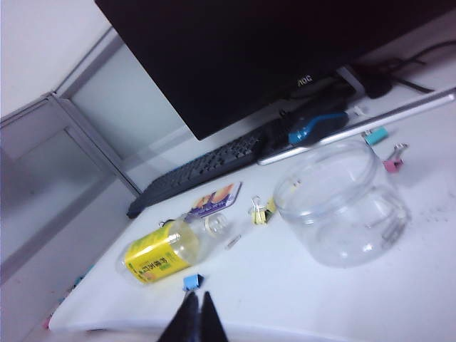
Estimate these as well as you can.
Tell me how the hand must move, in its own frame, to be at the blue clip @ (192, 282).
0.044 m to the left, then 0.242 m down, then 0.202 m forward.
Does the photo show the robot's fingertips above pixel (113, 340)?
Yes.
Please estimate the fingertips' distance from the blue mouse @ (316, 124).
Approx. 0.426 m.
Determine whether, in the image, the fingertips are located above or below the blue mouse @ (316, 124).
Below.
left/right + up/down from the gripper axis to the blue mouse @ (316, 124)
0.127 m to the right, then 0.114 m down.
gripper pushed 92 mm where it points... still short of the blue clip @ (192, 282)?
Yes.
